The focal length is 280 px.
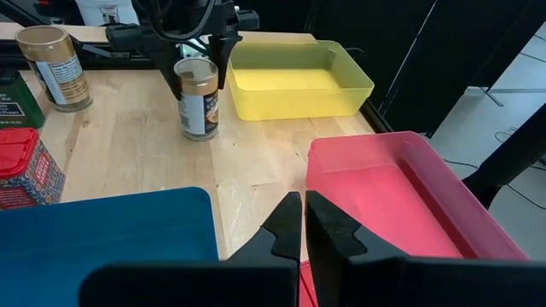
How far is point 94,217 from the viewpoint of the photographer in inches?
11.08

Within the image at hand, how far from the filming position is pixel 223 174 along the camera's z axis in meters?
0.40

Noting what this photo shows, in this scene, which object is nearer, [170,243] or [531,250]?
[170,243]

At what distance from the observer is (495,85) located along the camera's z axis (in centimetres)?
266.0

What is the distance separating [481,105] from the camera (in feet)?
7.72

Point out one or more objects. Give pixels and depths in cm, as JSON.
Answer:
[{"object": "tan spice jar", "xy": [196, 97], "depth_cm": 37.9}]

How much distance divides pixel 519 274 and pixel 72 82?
51.1cm

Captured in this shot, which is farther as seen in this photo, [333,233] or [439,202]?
[439,202]

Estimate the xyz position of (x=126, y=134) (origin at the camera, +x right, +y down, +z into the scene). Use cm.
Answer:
(-22.6, -3.1, 42.0)

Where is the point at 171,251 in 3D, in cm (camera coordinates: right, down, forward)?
(-11.6, 10.9, 31.0)

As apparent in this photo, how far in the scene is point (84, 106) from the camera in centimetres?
44.0

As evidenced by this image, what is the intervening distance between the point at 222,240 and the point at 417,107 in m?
1.70

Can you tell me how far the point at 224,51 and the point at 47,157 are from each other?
247 millimetres

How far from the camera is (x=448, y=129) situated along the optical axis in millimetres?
2031

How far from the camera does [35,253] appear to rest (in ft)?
0.94

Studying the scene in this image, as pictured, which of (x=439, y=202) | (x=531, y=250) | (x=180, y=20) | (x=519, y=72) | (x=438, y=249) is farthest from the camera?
(x=519, y=72)

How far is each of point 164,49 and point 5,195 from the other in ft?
0.73

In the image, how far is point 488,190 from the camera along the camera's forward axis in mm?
1368
